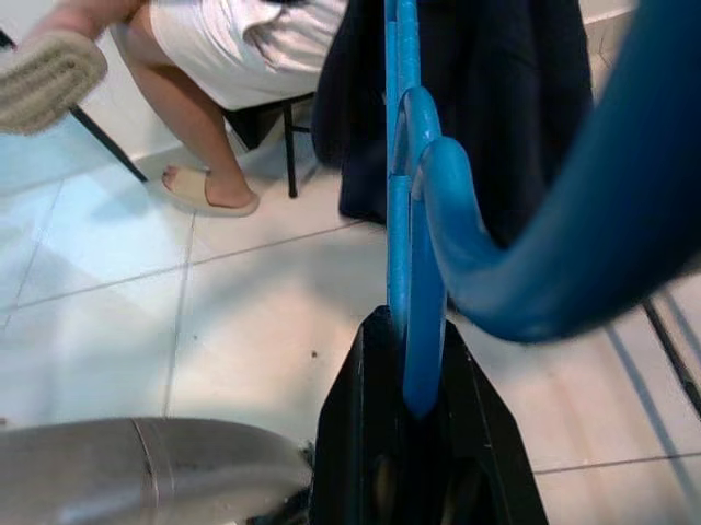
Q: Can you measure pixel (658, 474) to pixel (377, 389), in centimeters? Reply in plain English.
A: The distance is about 74.0 cm.
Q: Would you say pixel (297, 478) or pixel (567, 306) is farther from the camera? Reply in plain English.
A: I think pixel (297, 478).
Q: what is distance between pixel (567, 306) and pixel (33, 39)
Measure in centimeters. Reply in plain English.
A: Estimated: 80.4 cm.
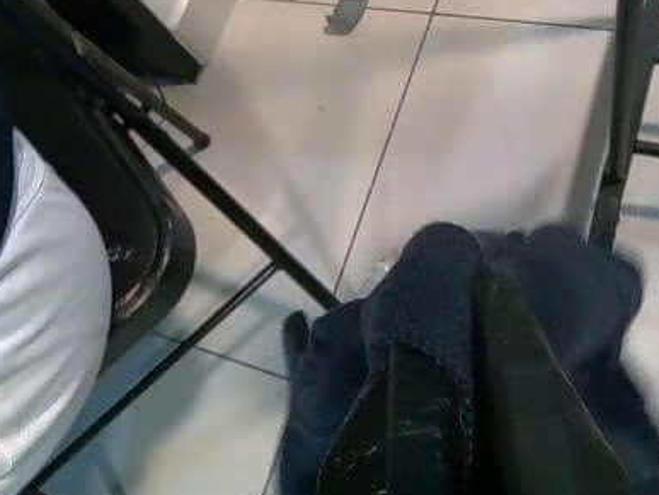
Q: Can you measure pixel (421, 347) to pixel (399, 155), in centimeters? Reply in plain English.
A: The distance is about 80.3 cm.
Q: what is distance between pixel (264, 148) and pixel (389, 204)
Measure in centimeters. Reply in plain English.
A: Estimated: 20.7 cm.
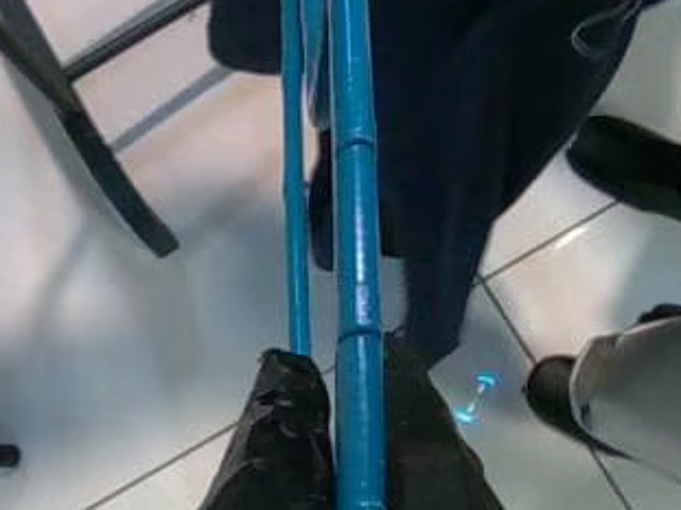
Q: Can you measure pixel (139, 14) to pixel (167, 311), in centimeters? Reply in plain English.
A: The distance is about 29.7 cm.
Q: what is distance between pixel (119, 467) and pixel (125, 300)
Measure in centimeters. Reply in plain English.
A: Estimated: 15.3 cm.
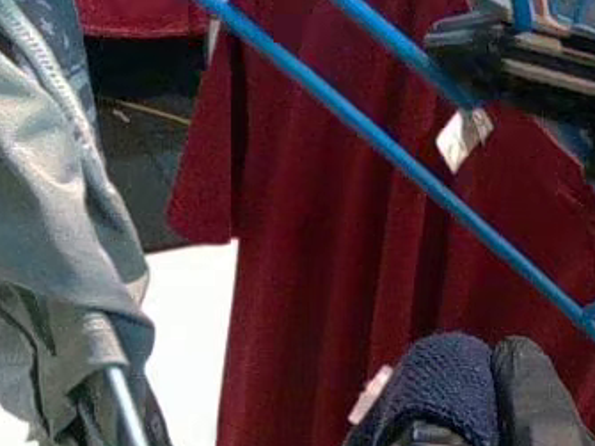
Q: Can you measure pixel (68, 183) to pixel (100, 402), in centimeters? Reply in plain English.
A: The distance is about 7.7 cm.
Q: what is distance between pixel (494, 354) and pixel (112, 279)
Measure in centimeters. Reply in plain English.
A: Estimated: 19.4 cm.
